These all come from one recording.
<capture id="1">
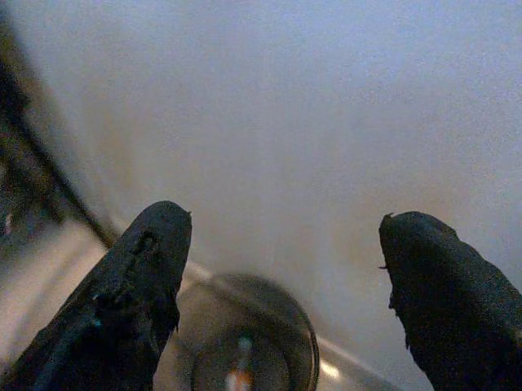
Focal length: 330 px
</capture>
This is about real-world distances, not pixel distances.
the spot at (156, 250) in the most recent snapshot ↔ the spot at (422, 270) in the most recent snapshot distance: 63 millimetres
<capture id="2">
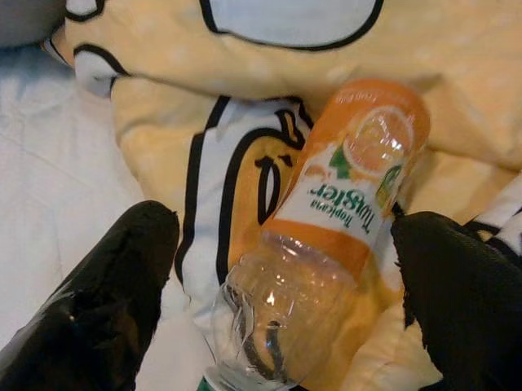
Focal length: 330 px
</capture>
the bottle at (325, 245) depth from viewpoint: 145 millimetres
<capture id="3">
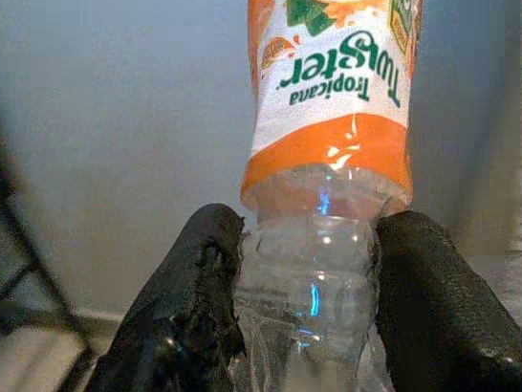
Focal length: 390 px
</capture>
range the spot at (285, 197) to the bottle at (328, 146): 14 millimetres
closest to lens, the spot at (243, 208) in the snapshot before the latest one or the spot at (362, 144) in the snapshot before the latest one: The spot at (362, 144) in the snapshot before the latest one
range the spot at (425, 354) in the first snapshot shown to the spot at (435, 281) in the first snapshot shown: 17 millimetres
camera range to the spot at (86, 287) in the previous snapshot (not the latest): 62 millimetres
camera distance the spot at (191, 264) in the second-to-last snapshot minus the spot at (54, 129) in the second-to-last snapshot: -99 millimetres
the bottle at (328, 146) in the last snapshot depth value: 76 millimetres
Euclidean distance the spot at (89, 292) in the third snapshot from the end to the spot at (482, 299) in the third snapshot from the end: 76 millimetres
